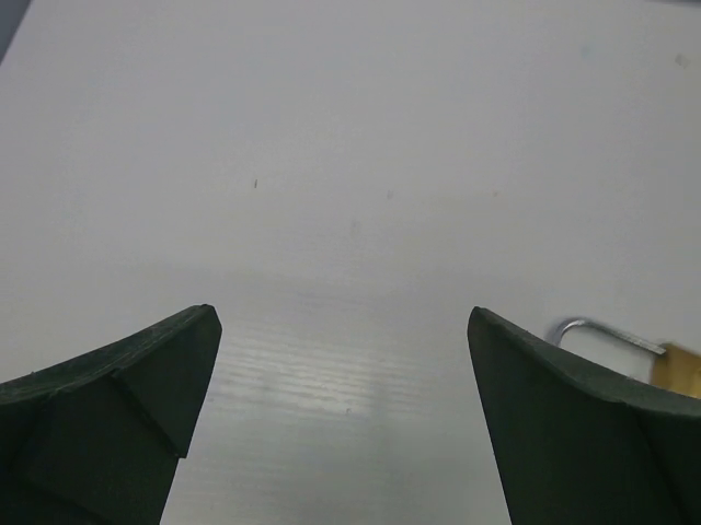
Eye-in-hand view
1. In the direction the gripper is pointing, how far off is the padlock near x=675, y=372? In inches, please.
around 1.2 in
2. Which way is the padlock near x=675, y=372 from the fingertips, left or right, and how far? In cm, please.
19.4 cm to the right
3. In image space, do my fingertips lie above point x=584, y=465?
yes
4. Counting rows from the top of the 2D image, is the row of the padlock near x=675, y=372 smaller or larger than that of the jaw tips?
larger
